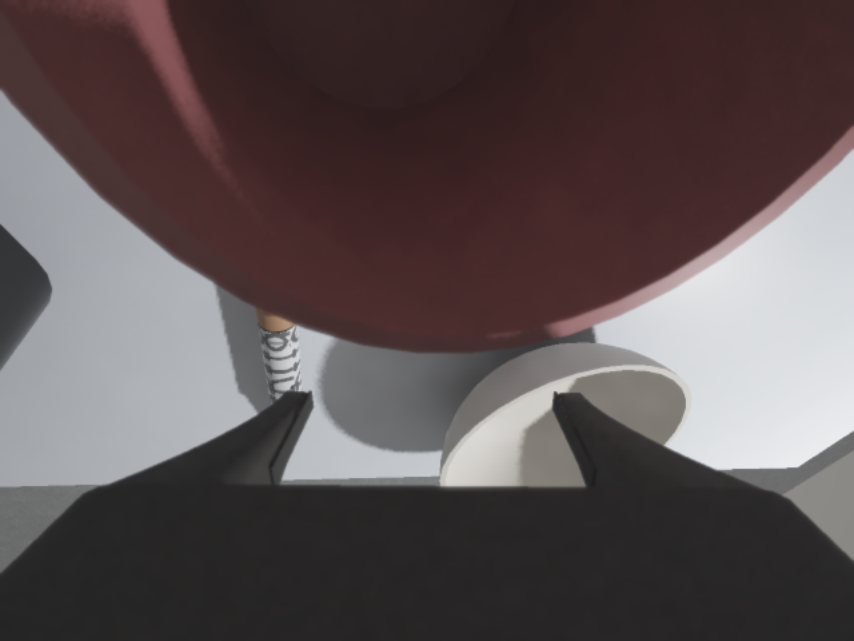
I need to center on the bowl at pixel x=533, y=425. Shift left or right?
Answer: Right.
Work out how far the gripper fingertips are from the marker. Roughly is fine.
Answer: Around 0.09m.
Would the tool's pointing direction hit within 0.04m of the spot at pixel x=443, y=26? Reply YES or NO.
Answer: NO.
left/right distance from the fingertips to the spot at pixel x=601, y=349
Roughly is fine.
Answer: Right 0.08m.
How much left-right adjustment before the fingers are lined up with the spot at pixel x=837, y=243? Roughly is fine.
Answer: Right 0.21m.
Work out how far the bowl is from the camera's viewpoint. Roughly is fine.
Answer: Around 0.27m.
